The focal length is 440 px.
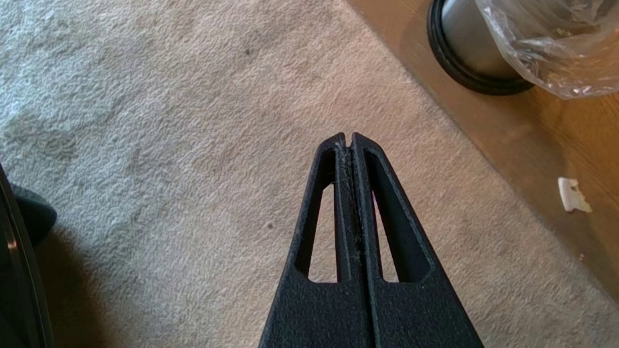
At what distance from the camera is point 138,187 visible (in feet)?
2.232

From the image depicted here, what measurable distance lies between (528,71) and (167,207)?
1.748 ft

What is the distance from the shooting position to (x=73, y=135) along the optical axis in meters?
0.689

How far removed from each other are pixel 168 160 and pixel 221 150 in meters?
0.083

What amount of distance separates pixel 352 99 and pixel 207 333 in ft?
1.396

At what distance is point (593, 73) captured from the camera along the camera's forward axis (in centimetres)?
47.8

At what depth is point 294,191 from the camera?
68.9 centimetres

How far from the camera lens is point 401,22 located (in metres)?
0.739

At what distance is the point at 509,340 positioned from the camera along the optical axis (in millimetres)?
666

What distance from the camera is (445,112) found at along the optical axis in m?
0.717

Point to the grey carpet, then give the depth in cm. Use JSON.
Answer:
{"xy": [150, 92], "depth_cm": 70.4}

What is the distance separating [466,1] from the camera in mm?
638

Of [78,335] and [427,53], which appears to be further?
[427,53]

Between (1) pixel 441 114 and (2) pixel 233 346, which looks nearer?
(2) pixel 233 346

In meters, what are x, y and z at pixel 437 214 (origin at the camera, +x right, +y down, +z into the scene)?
(0.200, 0.065, 0.691)

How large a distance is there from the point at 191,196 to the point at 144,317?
19.1 centimetres

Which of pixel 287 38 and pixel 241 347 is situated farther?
pixel 287 38

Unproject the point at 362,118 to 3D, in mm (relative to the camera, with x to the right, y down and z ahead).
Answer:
(84, -89, 711)
